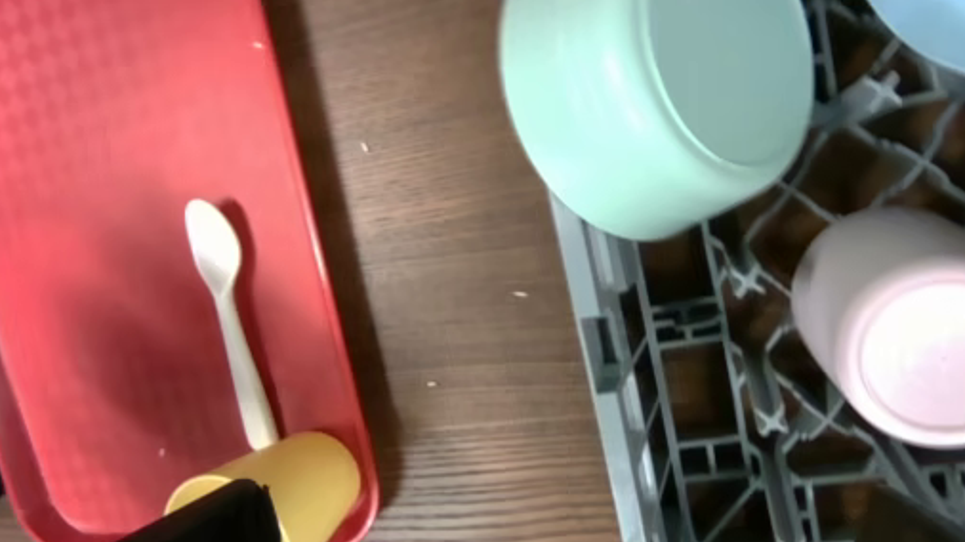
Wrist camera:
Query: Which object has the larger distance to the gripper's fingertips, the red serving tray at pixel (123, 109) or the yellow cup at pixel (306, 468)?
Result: the red serving tray
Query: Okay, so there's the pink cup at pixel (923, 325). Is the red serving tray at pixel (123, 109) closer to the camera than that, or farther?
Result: farther
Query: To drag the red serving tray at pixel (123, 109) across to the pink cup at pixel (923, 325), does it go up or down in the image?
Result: down
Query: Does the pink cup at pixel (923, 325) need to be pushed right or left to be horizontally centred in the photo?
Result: left
